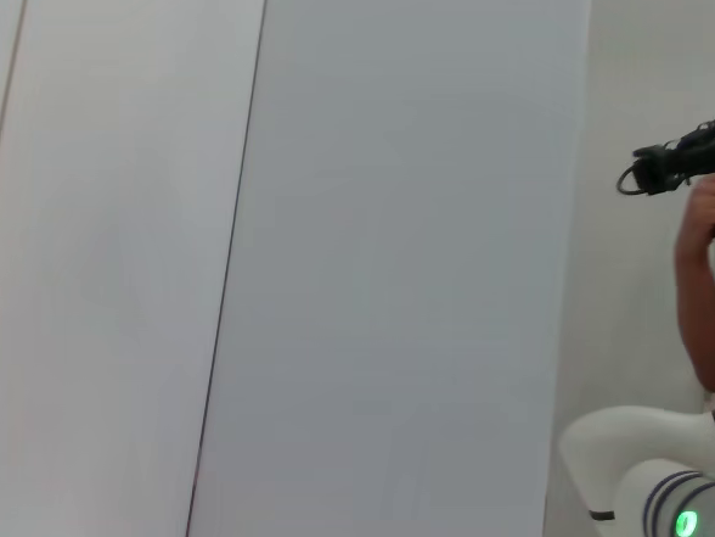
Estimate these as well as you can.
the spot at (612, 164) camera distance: 182.8cm
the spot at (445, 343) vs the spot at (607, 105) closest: The spot at (445, 343)
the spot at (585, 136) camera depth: 185.3cm
